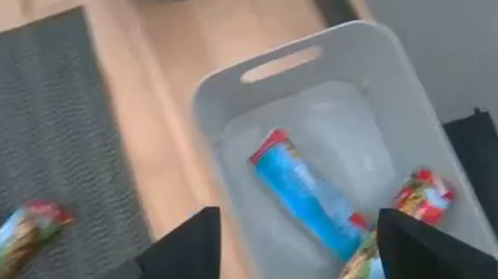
Operator: Would a gripper starting at the left edge of the image have less or more risk of hitting the red-and-gold bar at (384, 264) than one at the right edge?
Robot: less
Operator: If a crop mistakenly cut the red-and-gold bar at (384, 264) out of the photo, which half was removed, right or left?
Robot: right
